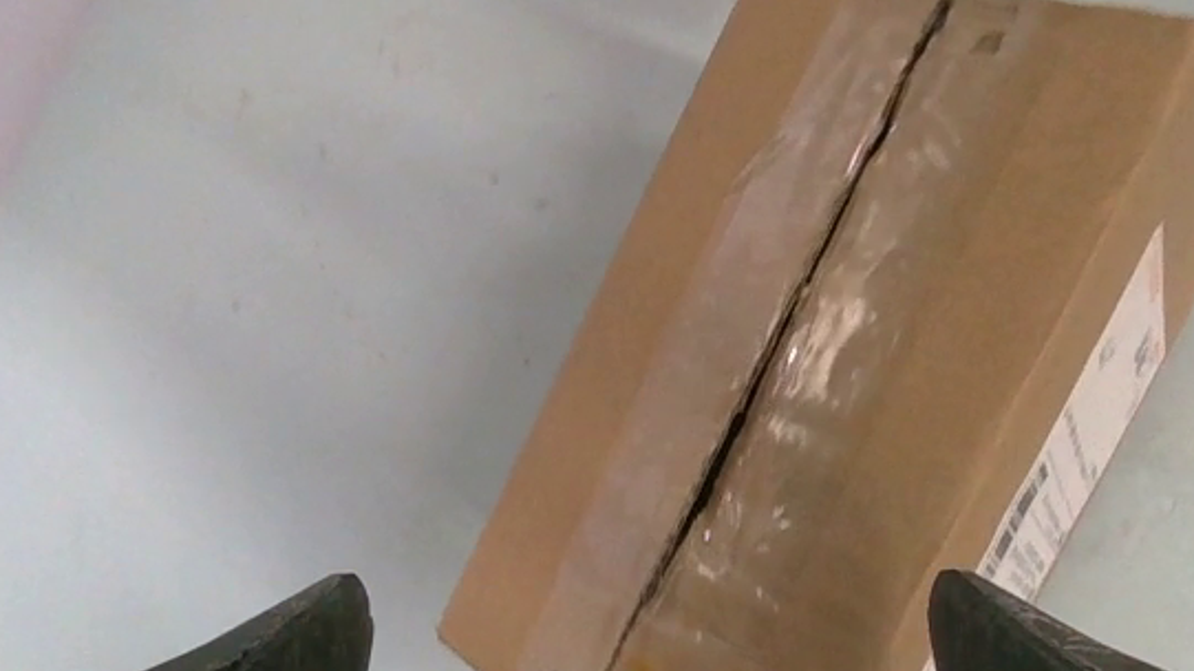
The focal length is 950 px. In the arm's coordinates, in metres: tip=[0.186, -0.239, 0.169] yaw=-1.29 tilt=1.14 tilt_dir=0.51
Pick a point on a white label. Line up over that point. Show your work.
White label: at (1122, 343)
Where the gripper would land: (744, 605)
Error right in the picture ≈ 0.072 m
Error up in the picture ≈ 0.056 m
Picture right, in the arm's axes = (cos(yaw), sin(yaw)) = (cos(-1.29), sin(-1.29)) = (0.277, -0.961)
Picture up, in the arm's axes = (-sin(yaw), cos(yaw)) = (0.961, 0.277)
Move = error right * picture right + error up * picture up = 0.072 * (0.277, -0.961) + 0.056 * (0.961, 0.277) = (0.074, -0.054) m
Target = tip + move = (0.186, -0.239) + (0.074, -0.054) = (0.260, -0.293) m
Distance to move = sqrt(0.074^2 + (-0.054)^2) = 0.092 m
Lined up to begin with (within 0.02 m)? 0.092 >= 0.02, so no
